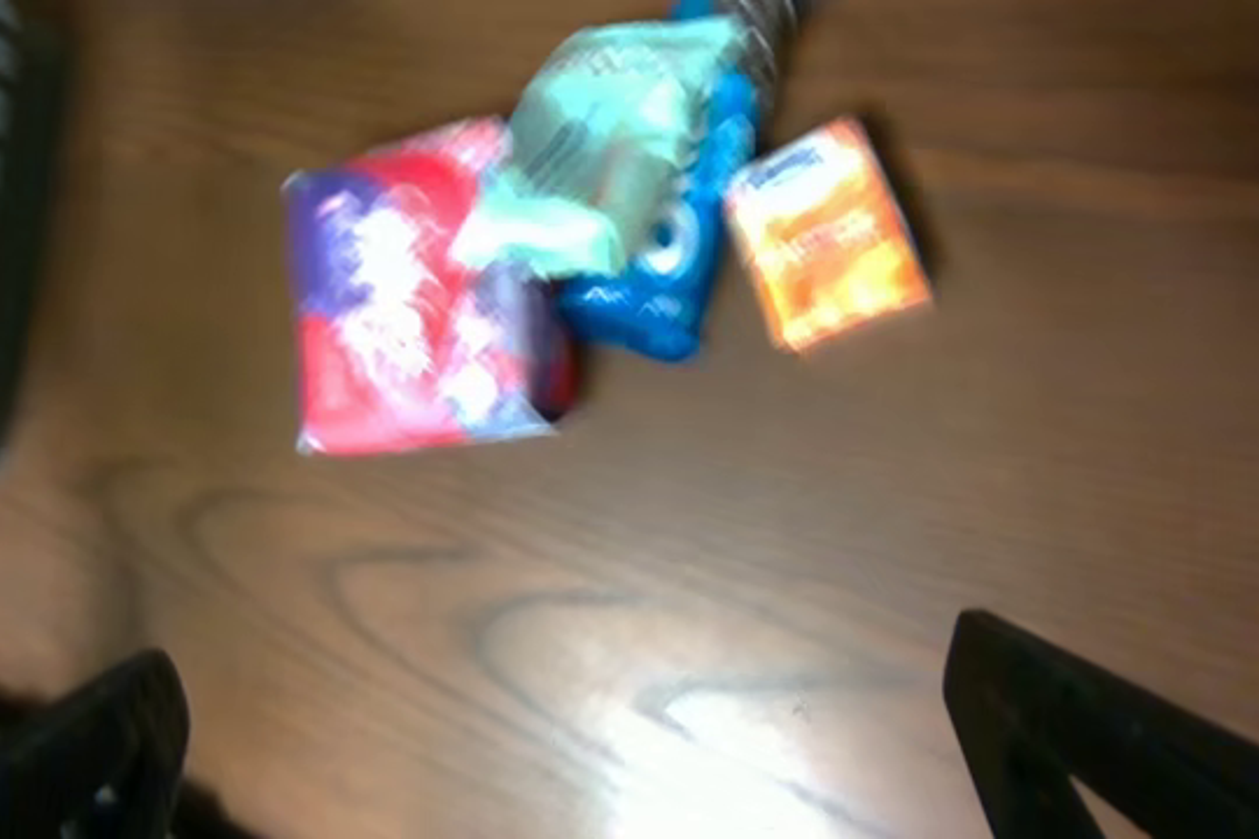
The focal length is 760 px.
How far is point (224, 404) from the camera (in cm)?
44.4
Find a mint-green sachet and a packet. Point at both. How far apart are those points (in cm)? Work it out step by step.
Mint-green sachet: pixel (605, 124), depth ≈ 29.5 cm
Packet: pixel (817, 222), depth ≈ 27.8 cm
Offset in the image plane ≈ 8.8 cm
Depth offset = 29.5 − 27.8 = 1.7 cm
Straight-line distance = √(offset in the image plane² + depth offset²) = √(8.8² + 1.7²) = 9.0 cm
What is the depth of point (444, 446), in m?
0.380
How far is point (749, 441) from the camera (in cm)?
31.6
